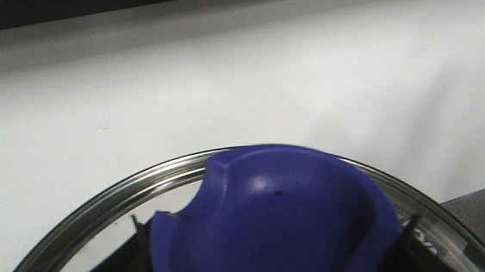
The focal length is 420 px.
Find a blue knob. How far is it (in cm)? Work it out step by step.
Position in the image: (269, 261)
Opposite edges: (150, 242), (388, 248)
Span in the image = √((388 - 150)² + (248 - 242)²) = 238 px
Actual span ≈ 5.3 cm
Depth = focal length × actual span / span in the image = 420 × 5.3 / 238 = 9.4 cm
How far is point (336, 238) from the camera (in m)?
0.109
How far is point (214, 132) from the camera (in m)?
0.369
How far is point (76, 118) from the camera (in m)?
0.321
